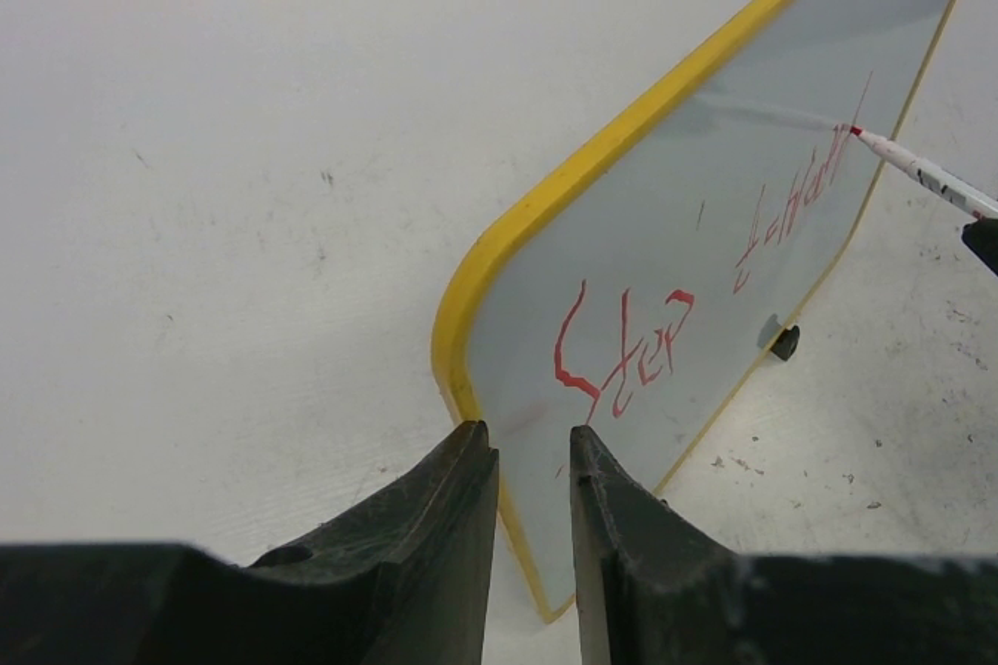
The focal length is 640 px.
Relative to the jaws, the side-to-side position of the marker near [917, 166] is 17.0 centimetres to the right.
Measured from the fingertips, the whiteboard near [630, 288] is 6.1 centimetres away.
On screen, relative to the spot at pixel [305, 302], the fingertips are lower.
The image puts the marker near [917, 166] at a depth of 28.9 centimetres.
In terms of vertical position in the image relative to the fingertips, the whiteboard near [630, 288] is further up.
